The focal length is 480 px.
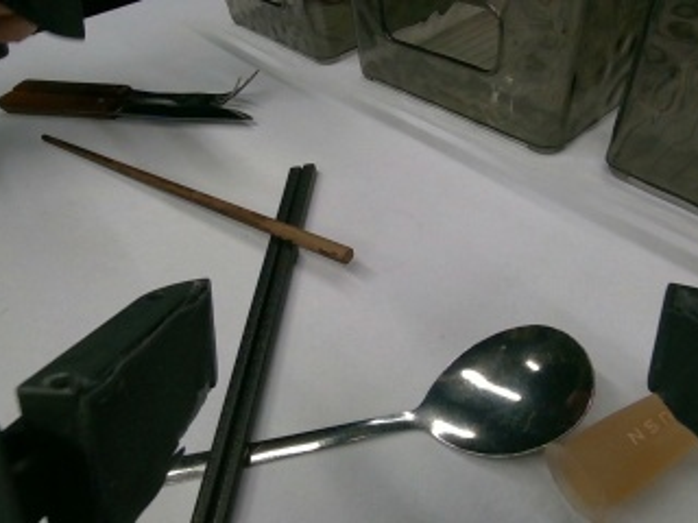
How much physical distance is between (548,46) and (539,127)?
37mm

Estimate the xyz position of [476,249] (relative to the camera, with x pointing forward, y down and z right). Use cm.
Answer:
(18.9, -0.5, 5.2)

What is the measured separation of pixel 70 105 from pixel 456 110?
0.852 feet

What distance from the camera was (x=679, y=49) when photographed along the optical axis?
0.510 feet

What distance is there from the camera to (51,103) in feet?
1.113

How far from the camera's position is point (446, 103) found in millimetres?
258

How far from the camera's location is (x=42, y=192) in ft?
0.912

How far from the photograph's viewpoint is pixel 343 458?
0.141m

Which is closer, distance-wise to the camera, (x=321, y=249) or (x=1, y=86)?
(x=321, y=249)

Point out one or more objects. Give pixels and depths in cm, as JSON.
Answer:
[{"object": "spoon", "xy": [511, 393], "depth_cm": 12.8}, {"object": "black chopsticks", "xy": [260, 327], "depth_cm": 17.7}, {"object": "amber tag", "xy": [622, 447], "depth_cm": 11.4}, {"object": "brown chopstick", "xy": [193, 197], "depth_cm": 23.8}]

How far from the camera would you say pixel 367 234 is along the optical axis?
207mm

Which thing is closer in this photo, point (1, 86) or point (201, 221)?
point (201, 221)

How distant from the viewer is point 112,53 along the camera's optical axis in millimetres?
414

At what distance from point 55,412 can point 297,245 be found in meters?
0.152

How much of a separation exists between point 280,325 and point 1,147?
0.267 m

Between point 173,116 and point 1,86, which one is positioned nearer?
point 173,116

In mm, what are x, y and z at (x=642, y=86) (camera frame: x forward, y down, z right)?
(173, -67, 113)

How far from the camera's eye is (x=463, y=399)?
0.444ft
